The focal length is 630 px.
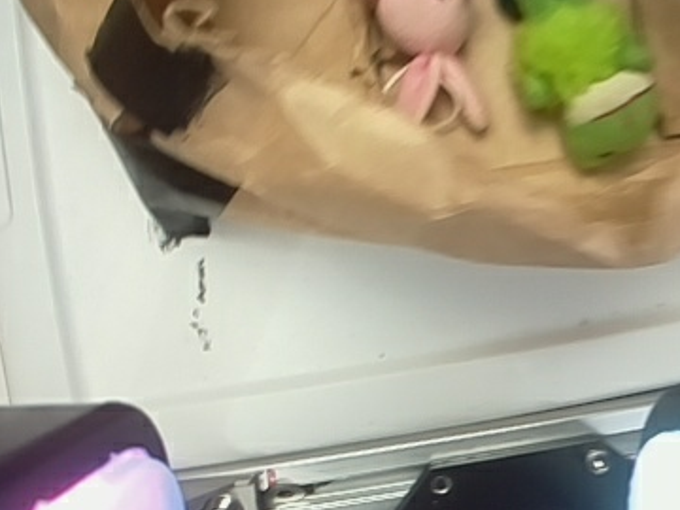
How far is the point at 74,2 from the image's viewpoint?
0.457 ft

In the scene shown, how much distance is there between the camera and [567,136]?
0.22 metres

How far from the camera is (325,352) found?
0.826 ft

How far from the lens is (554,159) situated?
237mm

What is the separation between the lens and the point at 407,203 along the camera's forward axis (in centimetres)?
12.9

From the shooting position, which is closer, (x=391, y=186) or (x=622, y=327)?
(x=391, y=186)

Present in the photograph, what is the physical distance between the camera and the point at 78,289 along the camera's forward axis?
259 millimetres

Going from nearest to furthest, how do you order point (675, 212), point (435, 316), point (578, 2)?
point (675, 212)
point (578, 2)
point (435, 316)

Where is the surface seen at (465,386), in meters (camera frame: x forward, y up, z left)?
(0.247, -0.052, -0.050)

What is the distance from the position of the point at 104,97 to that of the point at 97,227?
0.418 feet

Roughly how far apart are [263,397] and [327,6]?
158 mm

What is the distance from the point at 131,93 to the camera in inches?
5.38

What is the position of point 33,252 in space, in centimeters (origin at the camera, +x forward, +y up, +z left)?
(25.7, 0.1, 12.4)

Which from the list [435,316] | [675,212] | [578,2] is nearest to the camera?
[675,212]

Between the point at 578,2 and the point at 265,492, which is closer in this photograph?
the point at 578,2

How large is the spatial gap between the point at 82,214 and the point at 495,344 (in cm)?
17.5

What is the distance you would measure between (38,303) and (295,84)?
0.592 feet

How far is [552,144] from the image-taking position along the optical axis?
23.7 cm

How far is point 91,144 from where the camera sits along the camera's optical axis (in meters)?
0.26

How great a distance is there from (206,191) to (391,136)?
91 millimetres

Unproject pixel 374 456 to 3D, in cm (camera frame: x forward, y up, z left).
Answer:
(24.9, -8.0, -1.4)

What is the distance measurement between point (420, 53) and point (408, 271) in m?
0.08
